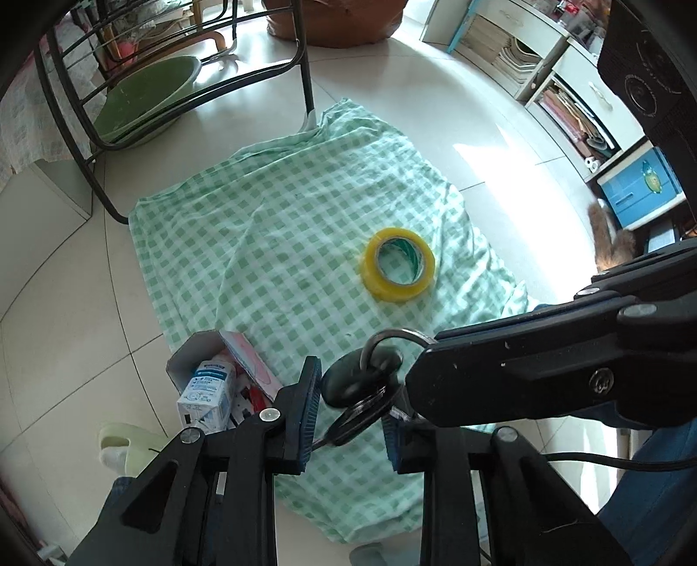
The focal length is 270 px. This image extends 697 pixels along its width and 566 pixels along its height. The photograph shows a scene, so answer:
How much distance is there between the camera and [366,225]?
466 mm

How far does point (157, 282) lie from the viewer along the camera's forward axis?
0.39 m

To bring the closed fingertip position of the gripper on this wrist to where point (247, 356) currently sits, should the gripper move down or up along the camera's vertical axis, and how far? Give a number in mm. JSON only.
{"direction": "down", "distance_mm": 44}

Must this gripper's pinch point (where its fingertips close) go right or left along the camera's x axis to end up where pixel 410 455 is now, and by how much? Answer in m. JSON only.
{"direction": "right", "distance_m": 0.018}

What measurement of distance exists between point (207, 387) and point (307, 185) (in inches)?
14.78

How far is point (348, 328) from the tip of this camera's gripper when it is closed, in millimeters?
283

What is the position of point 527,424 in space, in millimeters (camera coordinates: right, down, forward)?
(374, 270, 416)

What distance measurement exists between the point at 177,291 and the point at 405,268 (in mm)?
389

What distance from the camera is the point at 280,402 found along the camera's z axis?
8.7 cm

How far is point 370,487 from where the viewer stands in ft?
1.13

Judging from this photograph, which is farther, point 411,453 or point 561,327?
point 411,453

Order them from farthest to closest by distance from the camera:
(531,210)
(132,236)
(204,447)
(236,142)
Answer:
(531,210) > (236,142) > (132,236) > (204,447)

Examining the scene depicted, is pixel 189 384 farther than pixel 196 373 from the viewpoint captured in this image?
No

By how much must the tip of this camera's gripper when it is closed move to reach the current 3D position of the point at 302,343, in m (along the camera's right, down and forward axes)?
(-0.067, 0.038, 0.266)

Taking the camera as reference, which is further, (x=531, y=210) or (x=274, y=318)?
(x=531, y=210)

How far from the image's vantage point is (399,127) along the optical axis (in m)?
0.55

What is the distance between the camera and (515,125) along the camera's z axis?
26.62 inches

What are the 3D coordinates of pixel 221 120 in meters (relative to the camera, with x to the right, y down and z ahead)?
(-0.301, -0.416, 0.491)

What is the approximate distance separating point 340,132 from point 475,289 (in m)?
0.42

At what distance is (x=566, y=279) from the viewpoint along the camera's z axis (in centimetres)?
52.4

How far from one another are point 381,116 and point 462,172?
242 millimetres

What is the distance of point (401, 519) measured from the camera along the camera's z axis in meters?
0.33

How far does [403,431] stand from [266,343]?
346 mm

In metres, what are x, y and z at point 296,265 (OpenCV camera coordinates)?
(-0.082, -0.047, 0.424)

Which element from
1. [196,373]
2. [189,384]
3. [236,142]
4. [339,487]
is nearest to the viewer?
[189,384]

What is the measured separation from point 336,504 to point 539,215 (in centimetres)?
79.7

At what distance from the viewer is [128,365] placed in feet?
1.12
